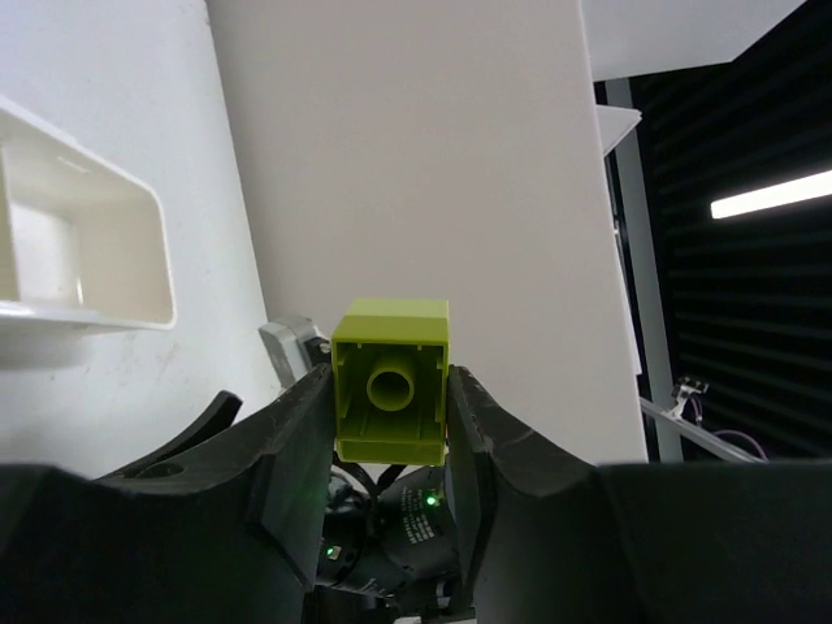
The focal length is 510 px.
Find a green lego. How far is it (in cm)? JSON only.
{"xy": [388, 341], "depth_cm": 13.4}
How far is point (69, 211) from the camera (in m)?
0.330
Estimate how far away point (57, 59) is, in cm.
35.8
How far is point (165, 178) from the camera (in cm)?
49.0
